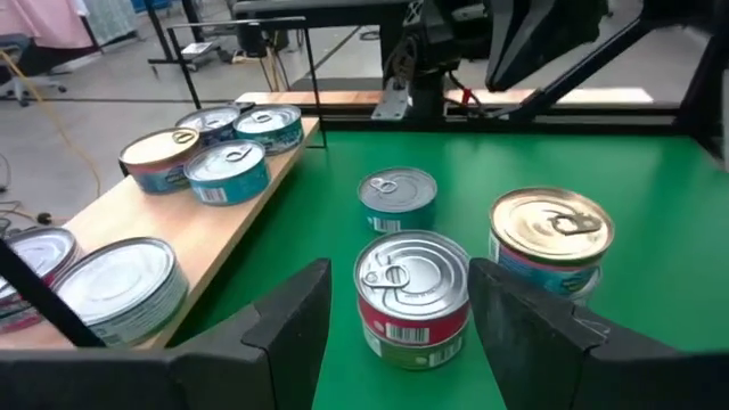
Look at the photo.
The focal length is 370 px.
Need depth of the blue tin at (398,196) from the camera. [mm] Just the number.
392
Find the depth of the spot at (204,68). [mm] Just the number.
3954
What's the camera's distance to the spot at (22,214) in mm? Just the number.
2042
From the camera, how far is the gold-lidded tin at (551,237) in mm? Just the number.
264
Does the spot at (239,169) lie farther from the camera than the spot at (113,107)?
no
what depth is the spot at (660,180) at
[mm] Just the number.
420
